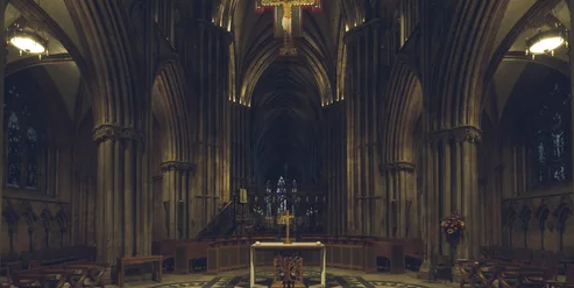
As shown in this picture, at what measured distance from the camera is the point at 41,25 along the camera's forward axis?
56.2 ft

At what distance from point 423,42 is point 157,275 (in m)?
11.5

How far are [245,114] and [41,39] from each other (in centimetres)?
2771

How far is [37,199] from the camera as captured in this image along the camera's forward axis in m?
23.9

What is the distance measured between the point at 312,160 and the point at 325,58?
24.0 m

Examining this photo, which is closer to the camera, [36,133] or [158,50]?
[158,50]

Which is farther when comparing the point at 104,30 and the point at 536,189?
the point at 536,189

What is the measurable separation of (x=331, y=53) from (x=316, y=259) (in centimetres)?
1962

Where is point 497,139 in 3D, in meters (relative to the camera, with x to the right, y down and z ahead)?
(9.81, -0.22, 26.03)

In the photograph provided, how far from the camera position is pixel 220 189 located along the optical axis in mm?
30727

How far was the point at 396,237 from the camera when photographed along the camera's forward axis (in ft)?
86.8

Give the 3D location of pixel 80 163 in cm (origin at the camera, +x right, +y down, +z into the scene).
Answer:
(-990, 95, 2688)

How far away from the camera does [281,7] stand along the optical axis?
2806 cm

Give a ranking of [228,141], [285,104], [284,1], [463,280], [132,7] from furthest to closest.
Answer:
[285,104], [228,141], [284,1], [132,7], [463,280]

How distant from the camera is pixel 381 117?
2809 cm

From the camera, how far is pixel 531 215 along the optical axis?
23.8 metres

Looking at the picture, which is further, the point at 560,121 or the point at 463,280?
the point at 560,121

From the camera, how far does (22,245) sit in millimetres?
23027

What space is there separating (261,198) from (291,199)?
6.83 ft

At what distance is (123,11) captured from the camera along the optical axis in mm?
17382

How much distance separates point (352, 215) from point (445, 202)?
39.1 feet

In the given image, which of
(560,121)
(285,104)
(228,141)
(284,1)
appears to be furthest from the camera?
(285,104)

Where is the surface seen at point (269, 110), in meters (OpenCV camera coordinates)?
(-1.88, -3.64, 60.33)
